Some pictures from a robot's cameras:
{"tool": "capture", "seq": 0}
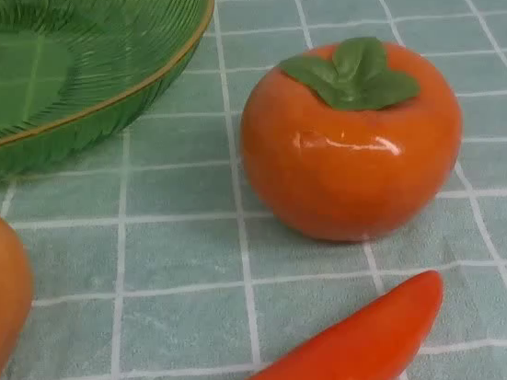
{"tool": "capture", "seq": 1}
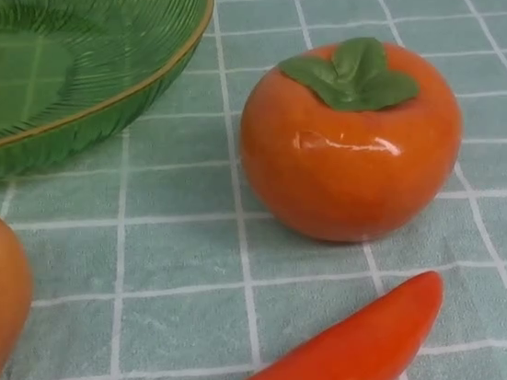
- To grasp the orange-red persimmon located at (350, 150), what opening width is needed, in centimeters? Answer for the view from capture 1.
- 8.3 cm
